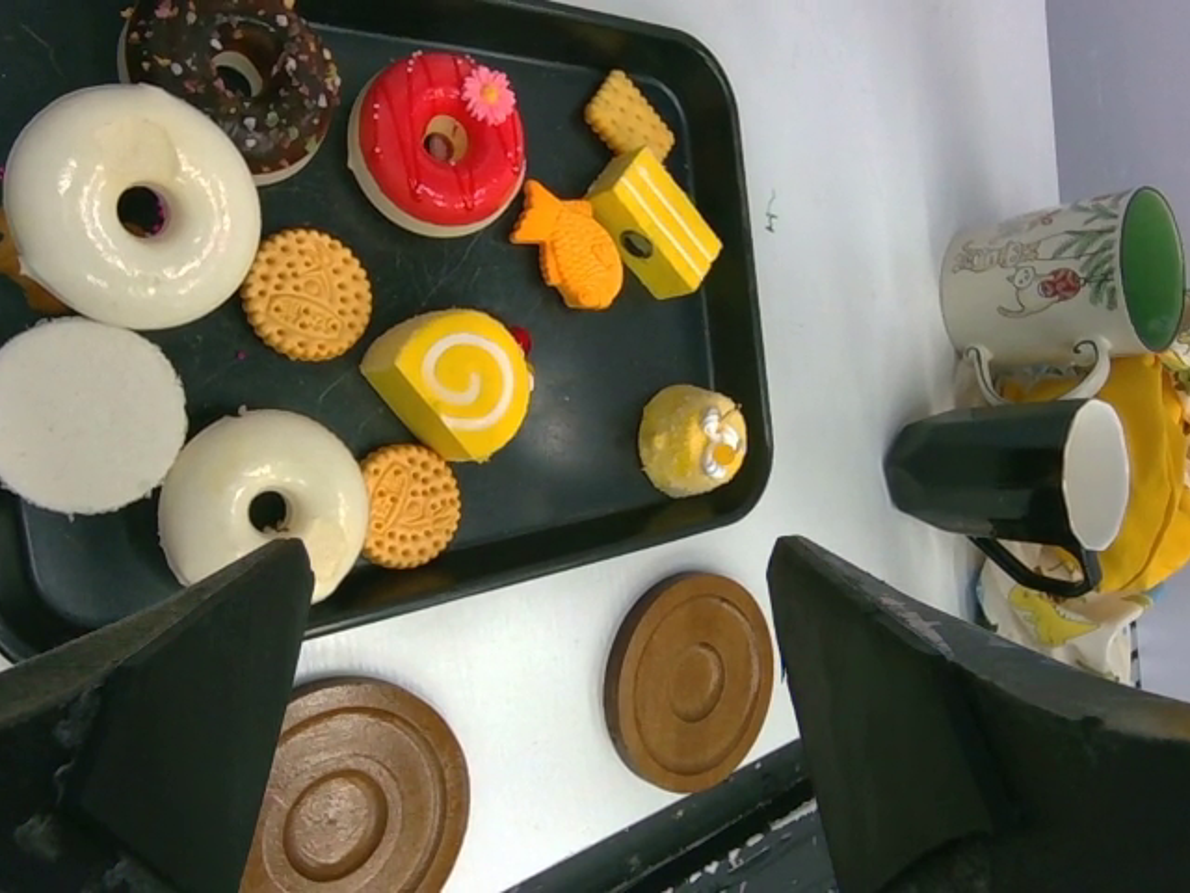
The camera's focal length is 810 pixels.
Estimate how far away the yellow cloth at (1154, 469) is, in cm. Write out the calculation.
True span ~ 14.9 cm
Edges: (1154, 356), (1154, 586)
Span in pixels = 586 - 356 = 230 px
Depth = focal length * true span / span in pixels = 810 * 14.9 / 230 = 52.5 cm
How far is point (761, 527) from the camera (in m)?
0.447
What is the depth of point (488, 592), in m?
0.348
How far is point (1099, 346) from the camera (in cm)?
48.7
